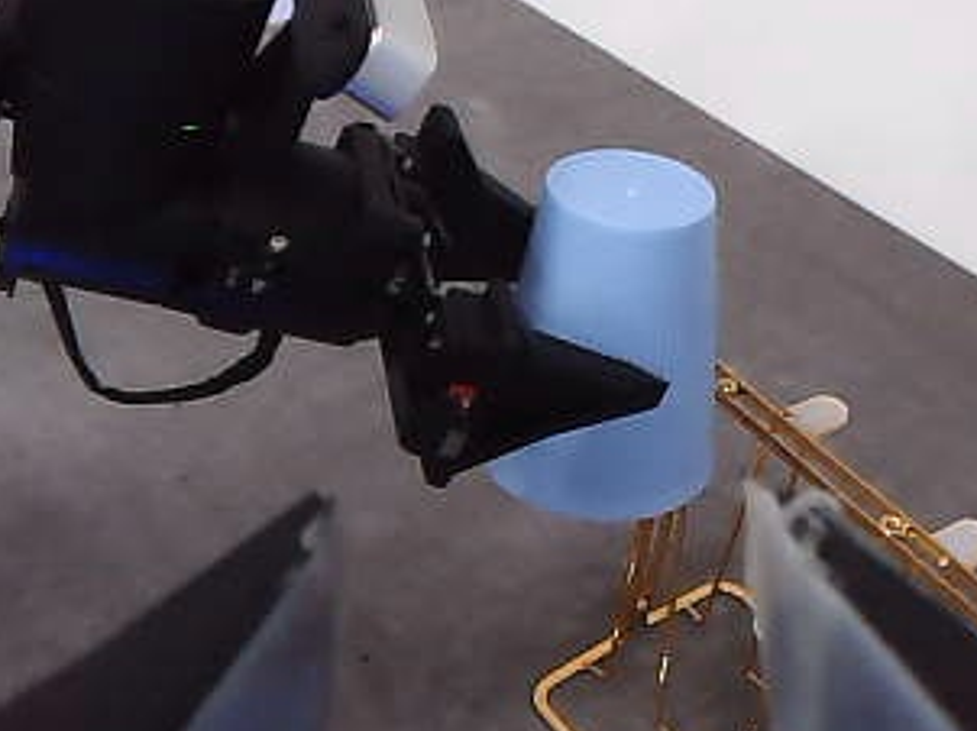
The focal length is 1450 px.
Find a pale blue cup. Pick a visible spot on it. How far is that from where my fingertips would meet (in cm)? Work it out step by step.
Where the fingertips would meet: pixel (586, 597), depth: about 12.3 cm
Pale blue cup: pixel (619, 270), depth: about 42.4 cm
Ahead = object depth - fingertip depth = 42.4 - 12.3 = 30.1 cm
Right of the fingertips: about 1.2 cm
Down from the fingertips: about -2.3 cm
Distance = sqrt(ahead^2 + right^2 + down^2) = sqrt(30.1^2 + 1.2^2 + (-2.3)^2) = 30.2 cm
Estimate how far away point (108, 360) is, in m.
0.788
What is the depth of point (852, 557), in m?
0.116
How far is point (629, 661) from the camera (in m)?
0.672
